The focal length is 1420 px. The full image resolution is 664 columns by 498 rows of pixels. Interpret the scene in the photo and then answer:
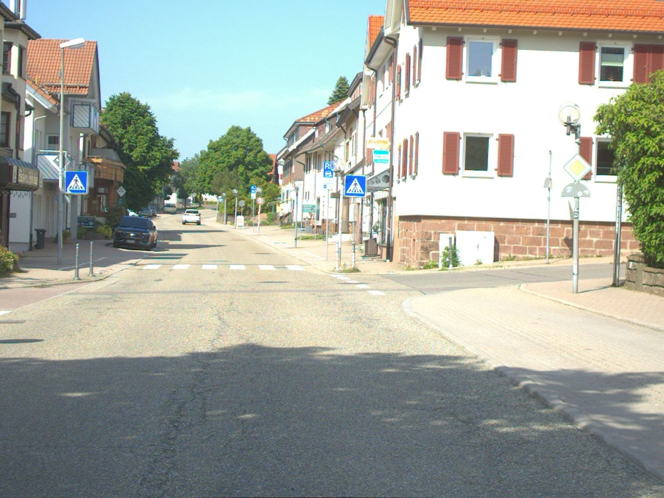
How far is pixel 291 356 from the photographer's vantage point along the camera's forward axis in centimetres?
1600

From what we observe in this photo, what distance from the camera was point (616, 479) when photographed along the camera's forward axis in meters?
8.65

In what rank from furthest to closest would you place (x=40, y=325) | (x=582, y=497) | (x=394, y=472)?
1. (x=40, y=325)
2. (x=394, y=472)
3. (x=582, y=497)

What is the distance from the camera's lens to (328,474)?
8.72m

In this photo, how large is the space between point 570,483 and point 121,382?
5.81 m

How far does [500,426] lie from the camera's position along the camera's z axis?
1086cm

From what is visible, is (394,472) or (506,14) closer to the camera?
(394,472)

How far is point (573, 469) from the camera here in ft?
29.6

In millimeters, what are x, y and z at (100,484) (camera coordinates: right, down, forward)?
(-1355, 1374, 8311)

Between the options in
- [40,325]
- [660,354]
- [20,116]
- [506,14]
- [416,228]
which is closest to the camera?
[660,354]

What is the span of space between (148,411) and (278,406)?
3.62 ft

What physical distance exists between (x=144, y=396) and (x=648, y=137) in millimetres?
17387

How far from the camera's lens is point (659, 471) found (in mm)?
8833

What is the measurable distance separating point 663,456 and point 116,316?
1381 centimetres

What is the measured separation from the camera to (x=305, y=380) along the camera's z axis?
1360cm

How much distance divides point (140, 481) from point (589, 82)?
3647cm

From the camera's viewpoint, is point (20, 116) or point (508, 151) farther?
point (20, 116)

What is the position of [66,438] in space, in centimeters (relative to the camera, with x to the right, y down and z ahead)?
(-186, 132, 992)

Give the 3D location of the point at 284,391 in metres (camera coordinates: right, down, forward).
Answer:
(-0.43, 1.26, 12.65)

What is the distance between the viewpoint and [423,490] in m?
8.28

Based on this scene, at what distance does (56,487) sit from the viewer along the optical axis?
8.17 meters

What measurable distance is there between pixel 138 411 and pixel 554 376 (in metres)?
4.73

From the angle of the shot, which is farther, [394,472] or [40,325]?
[40,325]
